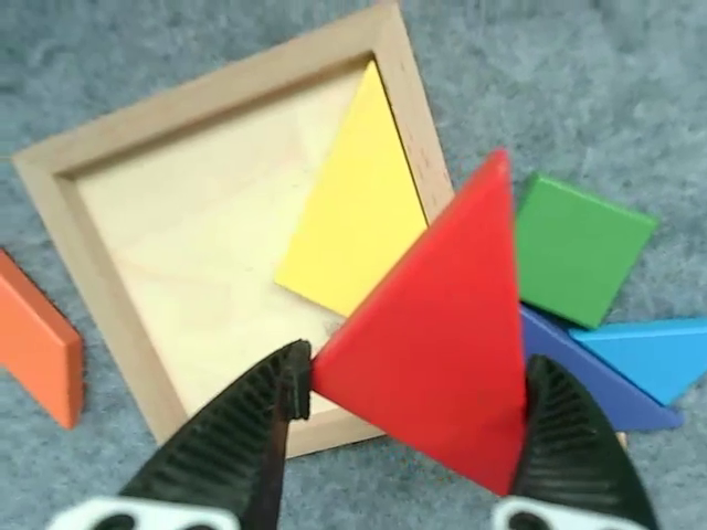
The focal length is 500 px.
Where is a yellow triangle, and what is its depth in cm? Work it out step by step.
Position in the image: (354, 215)
Edges: (319, 172), (425, 219)
Size in the image = √((425 - 319)² + (219 - 172)²) = 116 px
Physical size ≈ 3.3 cm
Depth = focal length × physical size / size in the image = 500 × 3.3 / 116 = 14.2 cm
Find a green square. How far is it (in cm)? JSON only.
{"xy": [580, 248], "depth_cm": 13.7}
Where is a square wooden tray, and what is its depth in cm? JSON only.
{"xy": [112, 320], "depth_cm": 16.7}
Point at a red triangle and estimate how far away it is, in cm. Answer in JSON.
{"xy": [436, 343], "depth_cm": 10.7}
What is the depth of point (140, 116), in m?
0.142
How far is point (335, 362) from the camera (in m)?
0.114
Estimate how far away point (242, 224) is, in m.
0.154
